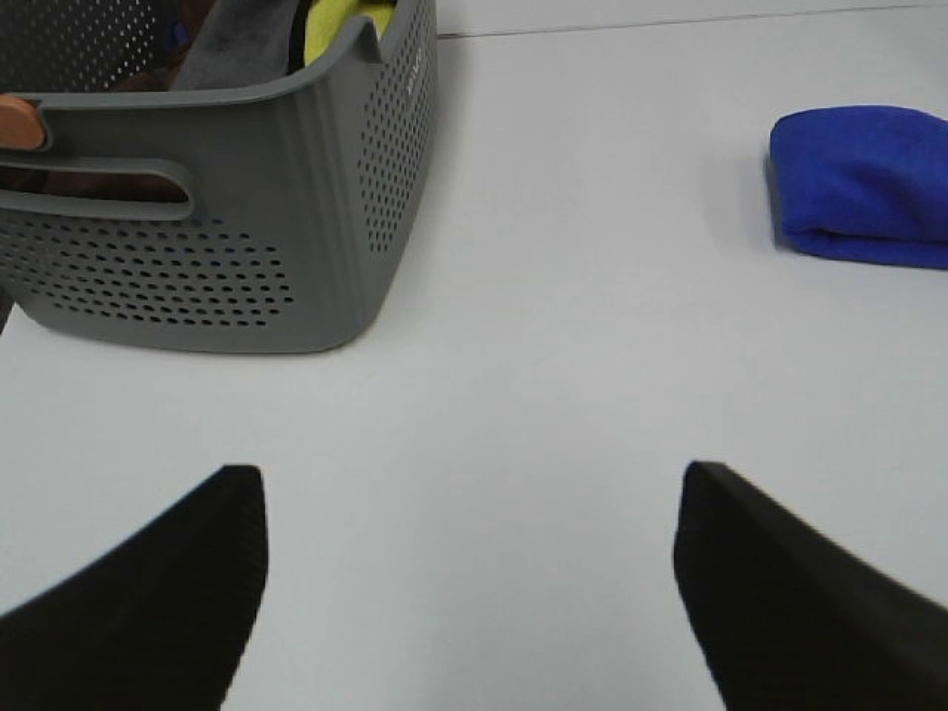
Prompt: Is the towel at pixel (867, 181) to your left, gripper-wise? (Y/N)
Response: N

